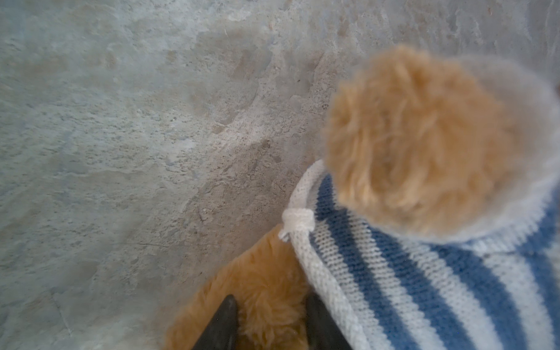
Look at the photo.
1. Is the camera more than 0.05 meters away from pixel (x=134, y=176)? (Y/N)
Y.
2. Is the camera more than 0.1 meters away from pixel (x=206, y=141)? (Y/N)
Y.
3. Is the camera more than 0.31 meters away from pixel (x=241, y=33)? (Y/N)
N.
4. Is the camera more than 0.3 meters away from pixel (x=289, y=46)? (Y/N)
N.
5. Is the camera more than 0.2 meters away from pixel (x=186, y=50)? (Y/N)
N.
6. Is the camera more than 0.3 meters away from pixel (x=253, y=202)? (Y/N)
N.
